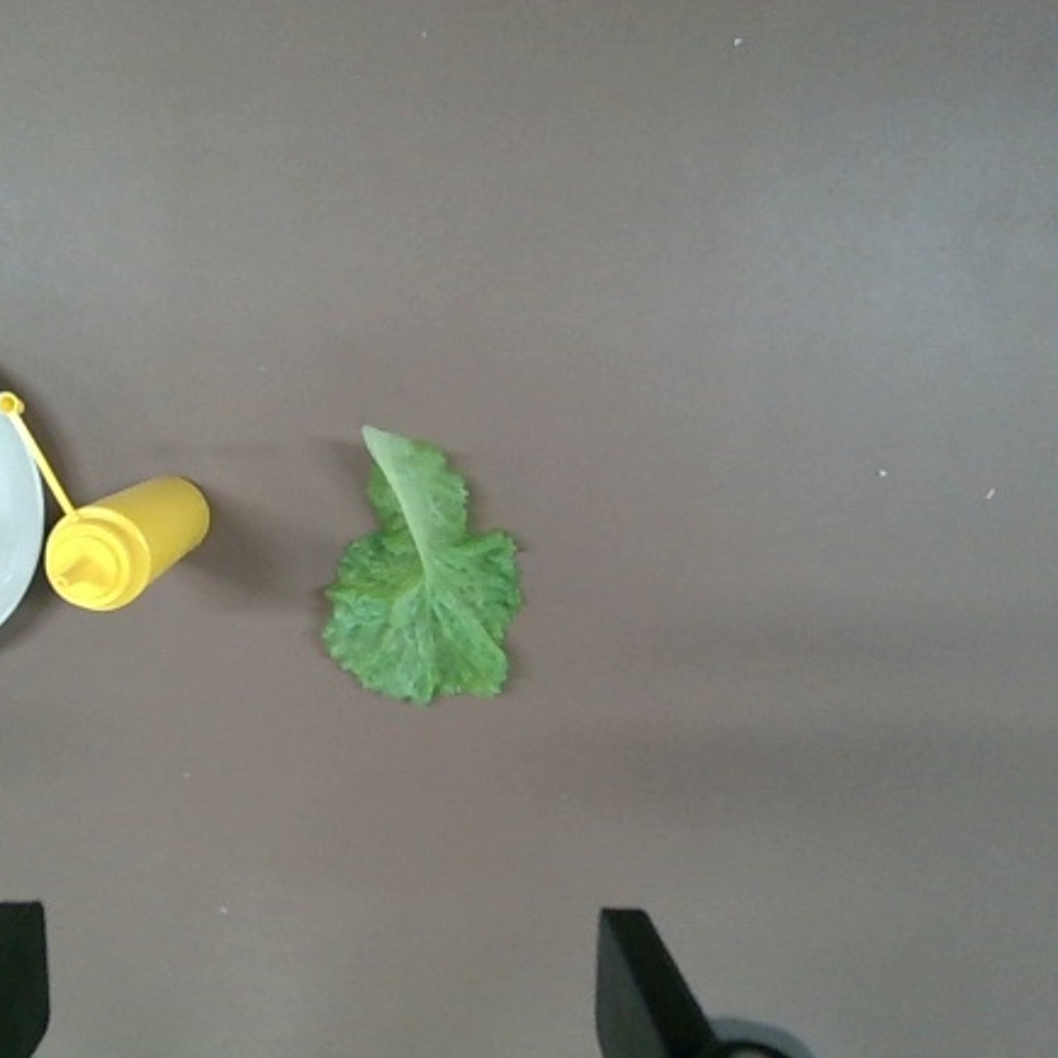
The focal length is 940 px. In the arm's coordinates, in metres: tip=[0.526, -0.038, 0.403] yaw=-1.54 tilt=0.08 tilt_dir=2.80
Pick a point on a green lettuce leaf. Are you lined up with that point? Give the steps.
Green lettuce leaf: pixel (421, 587)
Where the gripper would land: (385, 564)
Error right in the picture: about 0.022 m
Error up in the picture: about -0.012 m
Picture right, in the arm's axes = (cos(yaw), sin(yaw)) = (cos(-1.54), sin(-1.54)) = (0.031, -1.000)
Picture up, in the arm's axes = (-sin(yaw), cos(yaw)) = (1.000, 0.031)
Move = error right * picture right + error up * picture up = 0.022 * (0.031, -1.000) + (-0.012) * (1.000, 0.031) = (-0.011, -0.022) m
New position = tip + move = (0.526, -0.038) + (-0.011, -0.022) = (0.515, -0.060) m
Distance to move = sqrt((-0.011)^2 + (-0.022)^2) = 0.025 m
Lined up (within 0.02 m)? 0.025 >= 0.02, so no
